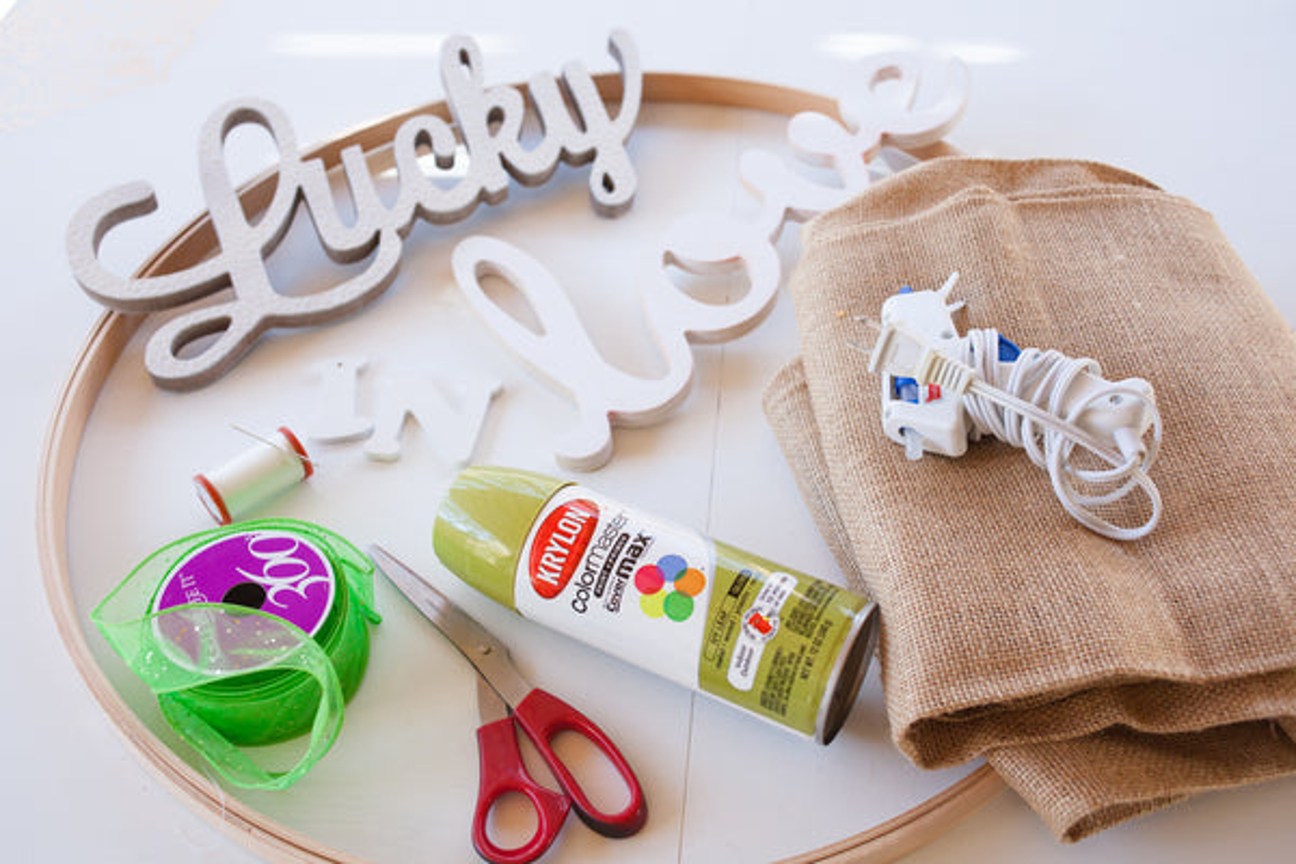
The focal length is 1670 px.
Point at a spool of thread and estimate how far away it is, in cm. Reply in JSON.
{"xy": [253, 476], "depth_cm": 75.4}
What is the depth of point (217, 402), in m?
0.813
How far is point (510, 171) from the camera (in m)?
0.910
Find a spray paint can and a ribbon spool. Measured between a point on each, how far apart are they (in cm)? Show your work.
Spray paint can: pixel (662, 597), depth ≈ 68.5 cm
Ribbon spool: pixel (249, 640), depth ≈ 65.7 cm
Gap in the image plane ≈ 16.3 cm
Depth gap = 68.5 - 65.7 = 2.8 cm
Total distance = sqrt(gap in the image plane^2 + depth gap^2) = sqrt(16.3^2 + 2.8^2) = 16.5 cm
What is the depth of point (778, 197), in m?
0.880
